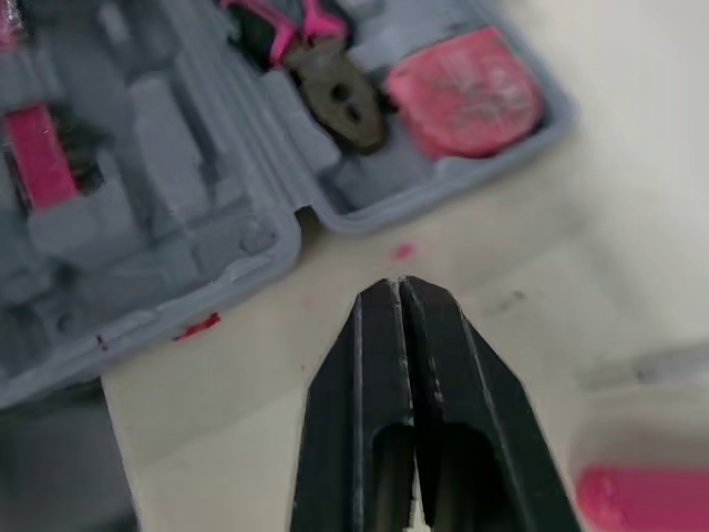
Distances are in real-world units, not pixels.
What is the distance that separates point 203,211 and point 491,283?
116 millimetres

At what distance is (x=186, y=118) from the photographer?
0.591 feet

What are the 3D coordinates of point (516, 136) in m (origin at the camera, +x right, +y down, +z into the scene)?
(0.067, -0.054, 0.178)

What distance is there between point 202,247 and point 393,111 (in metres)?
0.099

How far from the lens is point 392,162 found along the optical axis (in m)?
0.181

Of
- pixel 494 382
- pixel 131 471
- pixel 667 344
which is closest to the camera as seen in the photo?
pixel 494 382

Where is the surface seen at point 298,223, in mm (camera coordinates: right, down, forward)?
(-23, -18, 172)

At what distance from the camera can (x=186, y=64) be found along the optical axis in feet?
0.607

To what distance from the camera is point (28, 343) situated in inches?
5.61

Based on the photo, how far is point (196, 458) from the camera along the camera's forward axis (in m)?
0.145

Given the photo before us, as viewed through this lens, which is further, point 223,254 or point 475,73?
point 475,73

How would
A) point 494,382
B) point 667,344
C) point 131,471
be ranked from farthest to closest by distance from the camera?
point 667,344, point 131,471, point 494,382

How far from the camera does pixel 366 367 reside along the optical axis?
2.53 inches

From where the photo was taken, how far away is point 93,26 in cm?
19.8

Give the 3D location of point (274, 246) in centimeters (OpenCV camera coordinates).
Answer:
(-2.9, -0.8, 15.5)

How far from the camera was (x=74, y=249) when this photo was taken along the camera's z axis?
0.521 ft

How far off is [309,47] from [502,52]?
3.38 inches

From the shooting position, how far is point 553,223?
18.0cm

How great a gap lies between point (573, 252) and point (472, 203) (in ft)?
0.150

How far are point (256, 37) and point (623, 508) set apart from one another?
0.754 ft

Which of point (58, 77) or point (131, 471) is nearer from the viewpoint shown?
point (131, 471)

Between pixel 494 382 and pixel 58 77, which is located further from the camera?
pixel 58 77

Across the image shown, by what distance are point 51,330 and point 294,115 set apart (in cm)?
12.1
